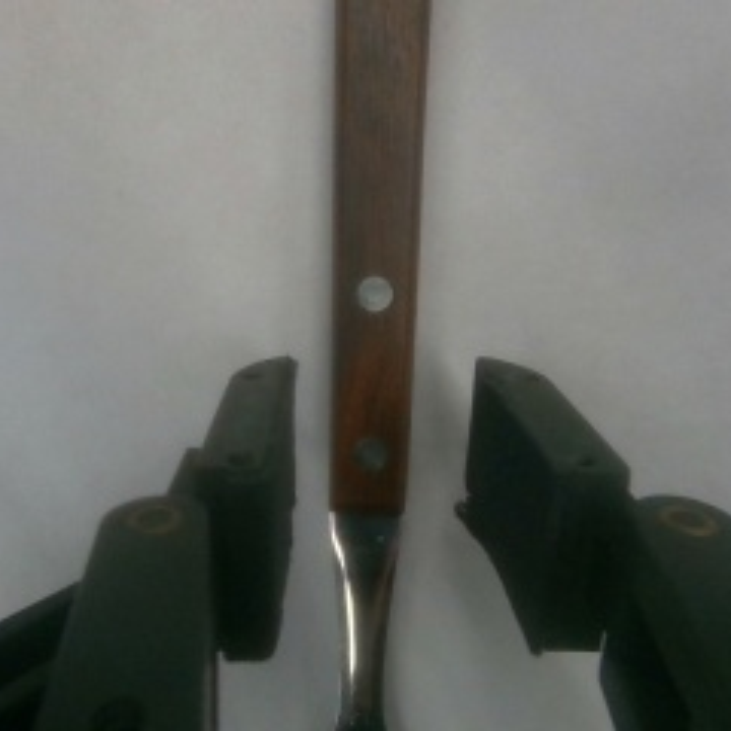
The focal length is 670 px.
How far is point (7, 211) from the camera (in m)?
0.124
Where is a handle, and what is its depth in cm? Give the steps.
Position in the image: (382, 53)
Opposite edges: (338, 255), (417, 257)
Size in pixels = sqrt((417 - 338)^2 + (257 - 255)^2) = 79 px
True size: about 1.3 cm
Distance from the camera = focal length * true size / size in pixels = 670 * 1.3 / 79 = 11.0 cm
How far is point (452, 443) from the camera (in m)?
0.122
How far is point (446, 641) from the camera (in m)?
0.124
